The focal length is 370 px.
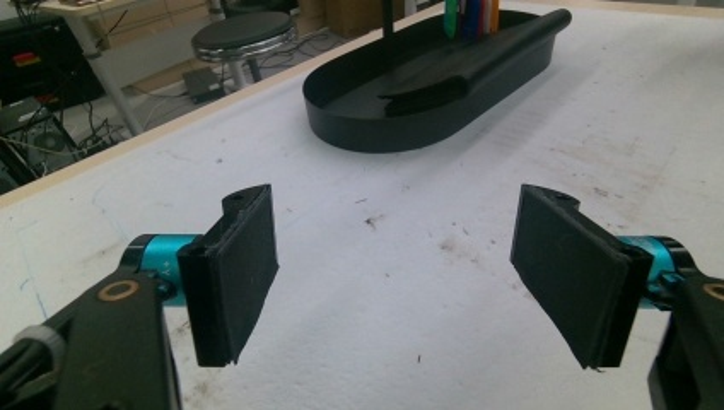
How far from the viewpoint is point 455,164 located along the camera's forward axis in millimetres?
271

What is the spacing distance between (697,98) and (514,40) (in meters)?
0.15

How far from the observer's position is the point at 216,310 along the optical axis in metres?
0.07

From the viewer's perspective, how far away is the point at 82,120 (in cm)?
201.4

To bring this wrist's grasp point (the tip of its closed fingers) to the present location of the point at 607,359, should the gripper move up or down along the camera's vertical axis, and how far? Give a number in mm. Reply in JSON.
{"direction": "down", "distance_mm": 24}

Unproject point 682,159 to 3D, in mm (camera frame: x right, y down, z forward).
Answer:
(213, -30, 244)

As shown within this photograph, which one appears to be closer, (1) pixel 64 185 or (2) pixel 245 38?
(1) pixel 64 185

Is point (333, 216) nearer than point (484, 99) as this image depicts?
Yes

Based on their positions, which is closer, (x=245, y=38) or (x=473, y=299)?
(x=473, y=299)

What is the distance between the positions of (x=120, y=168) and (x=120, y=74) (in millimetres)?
1572

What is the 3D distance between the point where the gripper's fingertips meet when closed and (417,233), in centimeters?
11.3

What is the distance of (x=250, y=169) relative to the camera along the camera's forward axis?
0.30 metres

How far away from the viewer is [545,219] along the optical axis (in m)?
0.09

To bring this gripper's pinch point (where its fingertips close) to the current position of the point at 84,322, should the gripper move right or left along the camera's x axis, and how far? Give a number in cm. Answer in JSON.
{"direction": "left", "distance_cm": 5.5}

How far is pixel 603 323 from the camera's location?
0.241ft

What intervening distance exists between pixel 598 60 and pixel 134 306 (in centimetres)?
44.8

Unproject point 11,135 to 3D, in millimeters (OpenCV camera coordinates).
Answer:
(-1173, -232, 1230)

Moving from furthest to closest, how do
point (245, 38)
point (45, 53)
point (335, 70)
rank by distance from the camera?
point (45, 53) > point (245, 38) > point (335, 70)

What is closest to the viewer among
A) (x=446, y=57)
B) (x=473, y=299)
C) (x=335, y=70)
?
(x=473, y=299)

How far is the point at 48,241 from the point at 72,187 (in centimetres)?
7.2

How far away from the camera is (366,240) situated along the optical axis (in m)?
0.23

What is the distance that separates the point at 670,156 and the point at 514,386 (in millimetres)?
204

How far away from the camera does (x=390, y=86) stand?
0.38 m

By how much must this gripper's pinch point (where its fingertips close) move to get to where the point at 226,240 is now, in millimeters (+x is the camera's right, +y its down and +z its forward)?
(-39, 0, -34)

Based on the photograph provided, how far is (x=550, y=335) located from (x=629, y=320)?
10.5 centimetres

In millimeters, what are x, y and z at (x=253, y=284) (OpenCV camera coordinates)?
(-27, 19, 91)

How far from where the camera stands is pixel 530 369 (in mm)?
156
